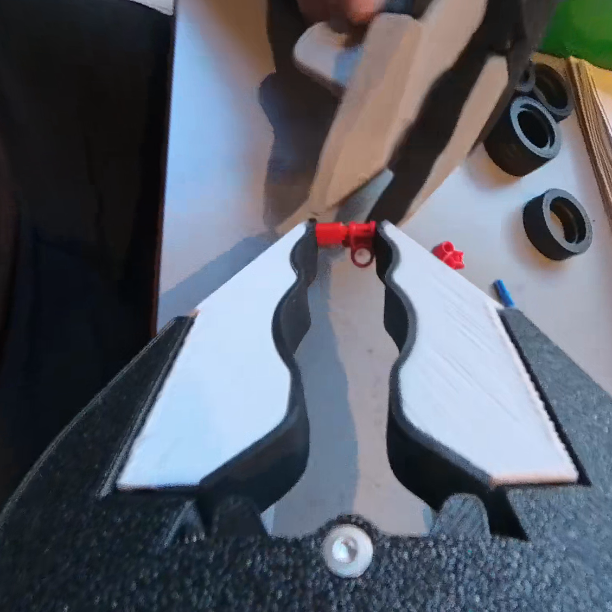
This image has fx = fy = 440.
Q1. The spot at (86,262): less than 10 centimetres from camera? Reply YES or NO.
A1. NO

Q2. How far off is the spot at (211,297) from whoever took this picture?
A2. About 10.3 centimetres.

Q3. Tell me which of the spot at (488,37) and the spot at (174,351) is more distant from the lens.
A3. It would be the spot at (488,37).

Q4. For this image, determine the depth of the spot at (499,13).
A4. The spot at (499,13) sits about 15.4 centimetres away.

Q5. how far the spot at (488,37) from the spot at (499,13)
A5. Close to 1.0 centimetres.

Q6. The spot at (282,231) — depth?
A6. Approximately 18.9 centimetres.

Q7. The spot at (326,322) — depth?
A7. The camera is 18.7 centimetres from the spot at (326,322).

